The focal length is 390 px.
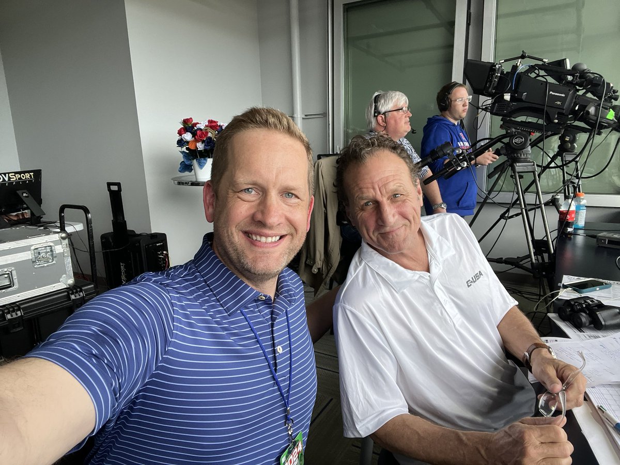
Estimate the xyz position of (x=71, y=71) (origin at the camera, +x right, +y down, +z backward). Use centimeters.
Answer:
(-214, -145, -346)

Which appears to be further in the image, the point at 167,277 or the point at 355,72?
the point at 355,72

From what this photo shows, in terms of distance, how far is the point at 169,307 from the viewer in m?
0.65

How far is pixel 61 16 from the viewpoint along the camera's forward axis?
11.1 feet

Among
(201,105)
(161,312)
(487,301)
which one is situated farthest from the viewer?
(201,105)

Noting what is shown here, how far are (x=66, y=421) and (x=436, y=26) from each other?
4.20 meters

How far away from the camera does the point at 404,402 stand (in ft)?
2.95

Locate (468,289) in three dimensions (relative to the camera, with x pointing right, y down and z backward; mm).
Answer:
(462, 164, -1120)

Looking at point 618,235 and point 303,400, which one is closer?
point 303,400

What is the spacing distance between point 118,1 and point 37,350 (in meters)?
3.49

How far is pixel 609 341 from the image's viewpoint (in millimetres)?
935

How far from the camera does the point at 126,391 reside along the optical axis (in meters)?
0.57

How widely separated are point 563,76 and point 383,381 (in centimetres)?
176

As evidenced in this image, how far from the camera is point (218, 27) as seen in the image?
4.05 meters

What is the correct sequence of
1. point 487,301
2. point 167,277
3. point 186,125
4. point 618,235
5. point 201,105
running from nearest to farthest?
point 167,277 < point 487,301 < point 618,235 < point 186,125 < point 201,105

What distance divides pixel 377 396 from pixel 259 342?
334mm

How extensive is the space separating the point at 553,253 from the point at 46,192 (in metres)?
4.40

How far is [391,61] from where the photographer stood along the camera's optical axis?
3.94 m

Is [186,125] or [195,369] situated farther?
[186,125]

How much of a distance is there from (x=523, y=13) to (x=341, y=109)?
1.84 m

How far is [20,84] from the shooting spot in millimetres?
3797

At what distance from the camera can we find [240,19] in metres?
4.34

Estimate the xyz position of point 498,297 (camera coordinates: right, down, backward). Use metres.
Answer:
(0.59, 0.20, -1.20)
